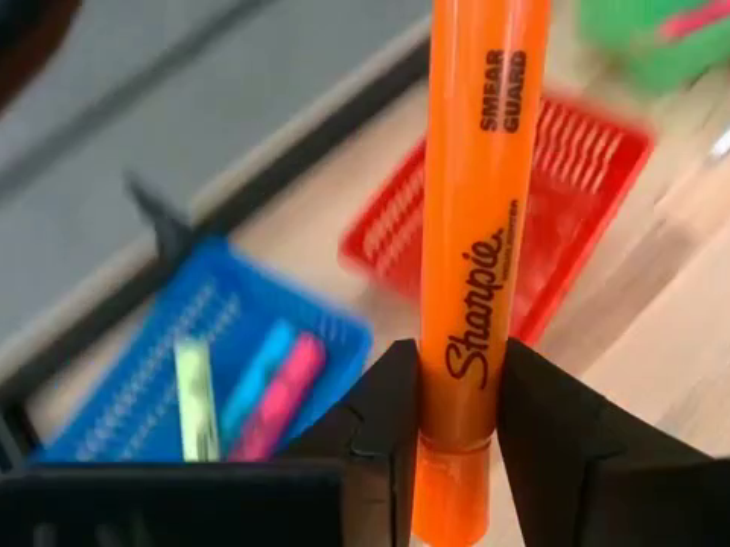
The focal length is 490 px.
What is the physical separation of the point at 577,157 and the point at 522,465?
0.258 m

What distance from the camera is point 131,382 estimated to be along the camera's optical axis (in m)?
0.281

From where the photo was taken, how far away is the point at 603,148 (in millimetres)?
274

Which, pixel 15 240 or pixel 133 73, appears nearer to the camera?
pixel 15 240

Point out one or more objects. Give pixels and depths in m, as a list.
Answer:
- orange Sharpie highlighter (478, 228): 0.075 m

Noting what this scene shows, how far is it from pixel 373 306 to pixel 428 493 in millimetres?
217

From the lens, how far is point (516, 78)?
0.223 feet

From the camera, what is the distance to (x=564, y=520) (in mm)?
63

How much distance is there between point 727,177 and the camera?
292mm

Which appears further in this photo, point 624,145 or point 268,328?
point 268,328

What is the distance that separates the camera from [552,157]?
0.304 meters

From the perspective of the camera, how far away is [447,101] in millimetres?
71

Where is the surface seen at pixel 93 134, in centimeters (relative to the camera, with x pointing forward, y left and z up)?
(167.2, 86.8, 44.8)

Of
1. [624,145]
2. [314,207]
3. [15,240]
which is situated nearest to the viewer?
[624,145]

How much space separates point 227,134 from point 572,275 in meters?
1.485

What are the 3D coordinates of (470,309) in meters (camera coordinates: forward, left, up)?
(0.079, -0.017, -0.006)

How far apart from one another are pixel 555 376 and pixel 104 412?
26.5 cm

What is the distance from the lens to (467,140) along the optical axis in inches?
2.80
